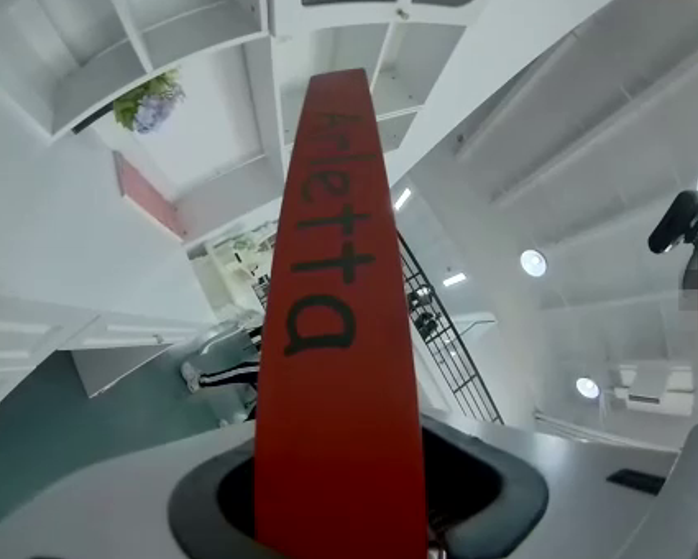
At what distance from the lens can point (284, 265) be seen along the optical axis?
0.09 meters

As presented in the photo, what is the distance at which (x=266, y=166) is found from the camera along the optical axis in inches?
40.86

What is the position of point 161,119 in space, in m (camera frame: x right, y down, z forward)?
(-0.444, -0.387, 0.456)

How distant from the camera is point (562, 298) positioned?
13.338 ft

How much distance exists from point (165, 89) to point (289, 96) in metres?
0.49

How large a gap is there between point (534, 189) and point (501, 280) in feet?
6.95

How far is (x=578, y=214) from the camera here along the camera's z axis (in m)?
3.42

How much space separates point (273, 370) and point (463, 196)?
20.450 ft

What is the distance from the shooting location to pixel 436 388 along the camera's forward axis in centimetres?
454.6

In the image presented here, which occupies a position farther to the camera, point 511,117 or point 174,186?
point 511,117

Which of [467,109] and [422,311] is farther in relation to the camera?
[422,311]

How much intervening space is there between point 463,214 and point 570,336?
3.56 meters

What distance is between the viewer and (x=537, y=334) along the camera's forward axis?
476.4cm

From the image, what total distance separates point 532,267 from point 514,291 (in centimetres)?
133.0

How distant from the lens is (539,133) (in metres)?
3.50

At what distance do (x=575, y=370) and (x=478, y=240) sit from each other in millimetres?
3690

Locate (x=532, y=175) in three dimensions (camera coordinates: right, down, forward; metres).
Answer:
(3.456, -2.014, 3.885)

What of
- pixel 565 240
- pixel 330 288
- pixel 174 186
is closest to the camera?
pixel 330 288

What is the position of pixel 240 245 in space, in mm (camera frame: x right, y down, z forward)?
(-707, -224, 1548)

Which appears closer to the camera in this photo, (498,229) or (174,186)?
(174,186)

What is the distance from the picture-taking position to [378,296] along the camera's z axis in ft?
0.28

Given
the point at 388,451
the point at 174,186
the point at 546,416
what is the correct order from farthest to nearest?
1. the point at 546,416
2. the point at 174,186
3. the point at 388,451

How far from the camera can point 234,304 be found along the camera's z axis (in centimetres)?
141.2
